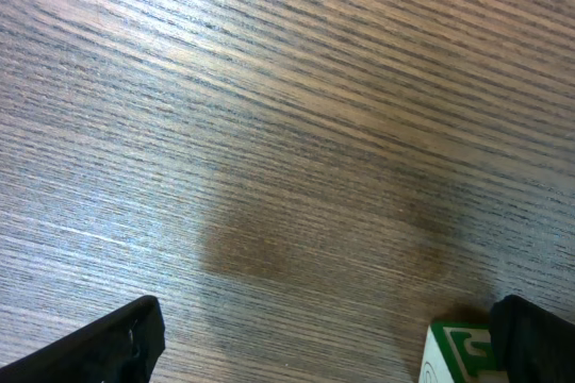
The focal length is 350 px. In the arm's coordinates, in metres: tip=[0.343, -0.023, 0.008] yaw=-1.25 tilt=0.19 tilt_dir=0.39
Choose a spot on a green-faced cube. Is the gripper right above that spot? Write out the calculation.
Green-faced cube: at (458, 361)
Going straight down, the gripper lands at: (331, 279)
Error right in the picture ≈ 0.038 m
Error up in the picture ≈ -0.017 m
Picture right, in the arm's axes = (cos(yaw), sin(yaw)) = (cos(-1.25), sin(-1.25)) = (0.315, -0.949)
Picture up, in the arm's axes = (-sin(yaw), cos(yaw)) = (0.949, 0.315)
Move = error right × picture right + error up × picture up = 0.038 × (0.315, -0.949) + (-0.017) × (0.949, 0.315) = (-0.004, -0.041) m
Target = tip + move = (0.343, -0.023) + (-0.004, -0.041) = (0.339, -0.064) m
Distance to move = √((-0.004)² + (-0.041)²) = 0.041 m
Lined up (within 0.02 m)? 0.041 ≥ 0.02, so no
